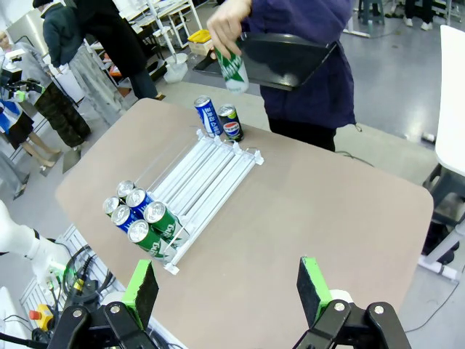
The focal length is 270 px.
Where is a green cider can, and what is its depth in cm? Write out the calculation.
Position in the image: (141, 234)
Endpoints: (143, 250), (159, 234)
Apparent size = √((159 - 143)² + (250 - 234)²) = 23 px
Real size ≈ 4.8 cm
Depth = focal length · real size / apparent size = 270 · 4.8 / 23 = 56.3 cm
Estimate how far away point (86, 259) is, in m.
0.862
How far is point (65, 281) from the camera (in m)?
0.796
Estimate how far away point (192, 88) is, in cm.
275.1
